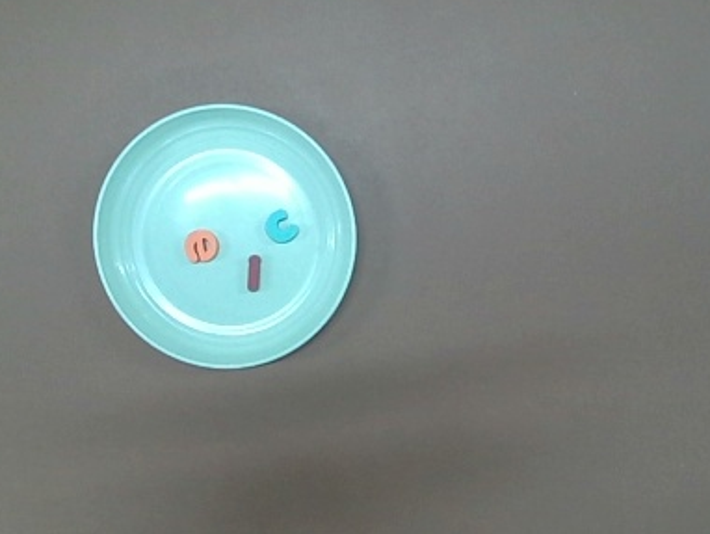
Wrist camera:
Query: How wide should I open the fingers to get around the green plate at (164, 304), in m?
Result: 0.199 metres.
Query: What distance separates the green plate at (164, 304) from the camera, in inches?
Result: 22.2 inches.
